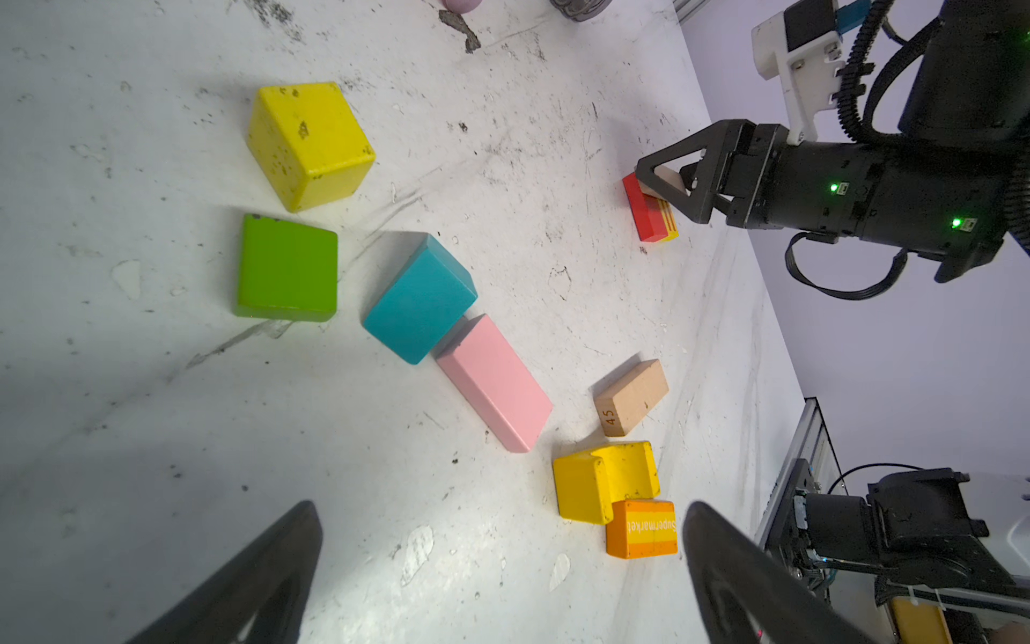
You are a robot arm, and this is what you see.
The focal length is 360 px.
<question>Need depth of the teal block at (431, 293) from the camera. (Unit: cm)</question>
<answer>That's 15.2 cm.</answer>
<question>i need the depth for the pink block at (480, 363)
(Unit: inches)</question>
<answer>Roughly 6.6 in from the viewpoint.</answer>
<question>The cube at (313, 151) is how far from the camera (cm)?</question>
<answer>I'd say 12.5 cm.</answer>
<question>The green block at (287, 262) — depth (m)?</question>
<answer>Depth: 0.125 m.</answer>
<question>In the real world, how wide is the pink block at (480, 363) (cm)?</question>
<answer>Around 3.2 cm across.</answer>
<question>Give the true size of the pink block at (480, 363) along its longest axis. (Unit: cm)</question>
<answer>I'd put the pink block at (480, 363) at 6.2 cm.</answer>
